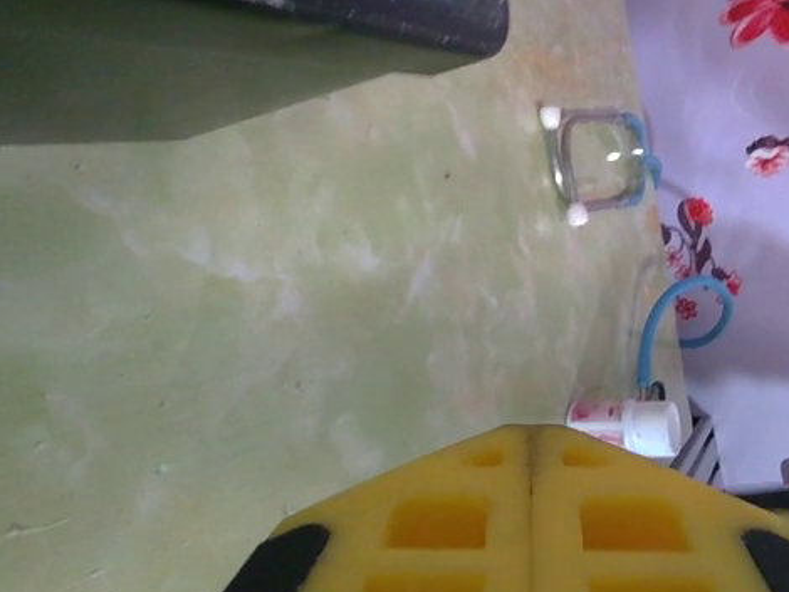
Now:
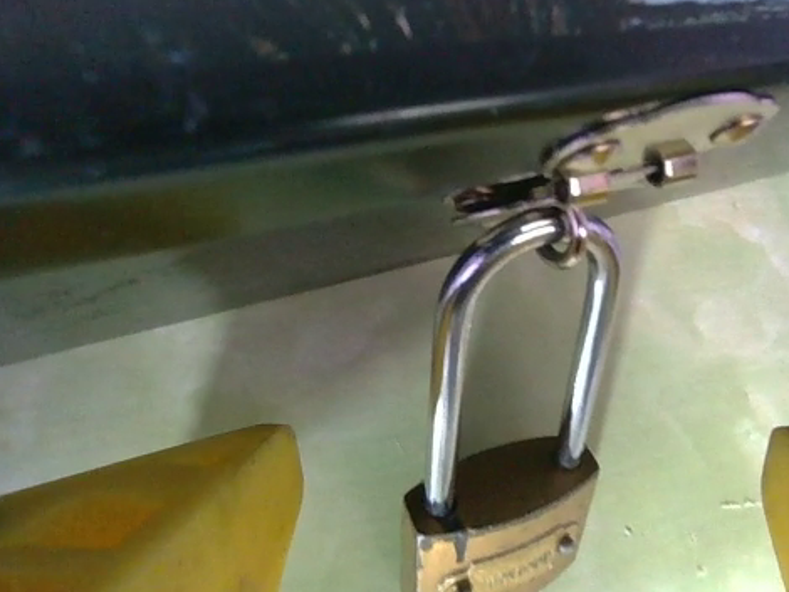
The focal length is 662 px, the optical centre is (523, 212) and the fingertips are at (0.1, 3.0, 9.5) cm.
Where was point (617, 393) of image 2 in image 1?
out of view
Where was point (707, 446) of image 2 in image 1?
out of view
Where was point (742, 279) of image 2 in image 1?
[69, 256]
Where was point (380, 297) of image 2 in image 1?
out of view
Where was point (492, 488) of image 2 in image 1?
out of view
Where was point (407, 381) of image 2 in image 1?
out of view
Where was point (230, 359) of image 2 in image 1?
out of view
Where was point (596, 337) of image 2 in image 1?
out of view
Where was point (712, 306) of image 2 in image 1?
[9, 285]
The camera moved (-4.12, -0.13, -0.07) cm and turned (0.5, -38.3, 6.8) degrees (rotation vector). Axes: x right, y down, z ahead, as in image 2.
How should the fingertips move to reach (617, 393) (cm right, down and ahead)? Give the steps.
Match in image 1: out of view, so can't triangulate
Estimated depth ≈ 13.6 cm
Right of the camera = (x - centre x) × depth / focal length = (617 - 523) × 13.6 / 662 = 1.9 cm
Down from the camera = (y - centre y) × depth / focal length = (393 - 212) × 13.6 / 662 = 3.7 cm
Offset = (right, down, depth) - fingertips = (1.9, 3.7, 13.6) - (0.1, 3.0, 9.5) = (1.8, 0.7, 4.1) cm
Between the fingers? no
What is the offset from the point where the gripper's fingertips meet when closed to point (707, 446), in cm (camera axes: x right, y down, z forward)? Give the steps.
Match in image 1: out of view, so can't triangulate
Estimated depth ≈ 14.2 cm
Right of the camera = (x - centre x) × depth / focal length = (707 - 523) × 14.2 / 662 = 3.9 cm
Down from the camera = (y - centre y) × depth / focal length = (446 - 212) × 14.2 / 662 = 5.0 cm
Offset = (right, down, depth) - fingertips = (3.9, 5.0, 14.2) - (0.1, 3.0, 9.5) = (3.8, 2.0, 4.7) cm
Between the fingers? no
